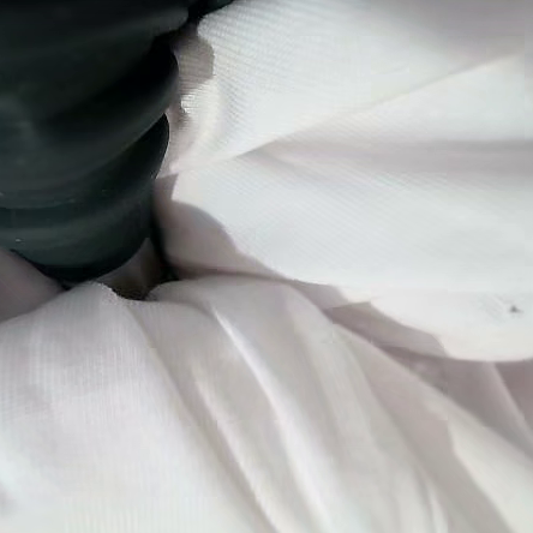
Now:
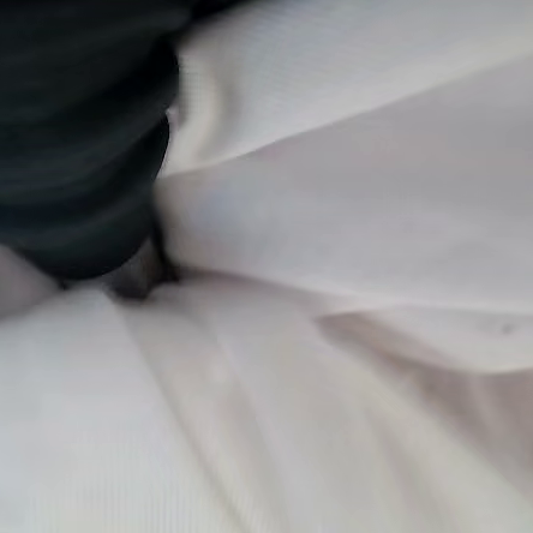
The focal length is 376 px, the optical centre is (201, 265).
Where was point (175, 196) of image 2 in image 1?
moved
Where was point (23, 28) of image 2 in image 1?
on the gripper
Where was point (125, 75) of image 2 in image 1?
on the gripper
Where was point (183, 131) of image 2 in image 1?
moved
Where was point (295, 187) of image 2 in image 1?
moved
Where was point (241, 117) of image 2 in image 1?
moved
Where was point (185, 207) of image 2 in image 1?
moved
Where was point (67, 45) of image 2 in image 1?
on the gripper
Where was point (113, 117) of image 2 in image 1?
on the gripper
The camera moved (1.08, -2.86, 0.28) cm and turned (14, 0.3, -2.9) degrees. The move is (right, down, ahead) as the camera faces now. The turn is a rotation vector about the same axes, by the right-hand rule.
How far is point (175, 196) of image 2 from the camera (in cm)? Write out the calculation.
Same point in image 1: it moved, so can't triangulate
Estimated depth ≈ 7.2 cm
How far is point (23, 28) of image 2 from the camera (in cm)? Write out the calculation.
Same point in image 1: it moves with the camera, so can't triangulate
Estimated depth ≈ 4.0 cm
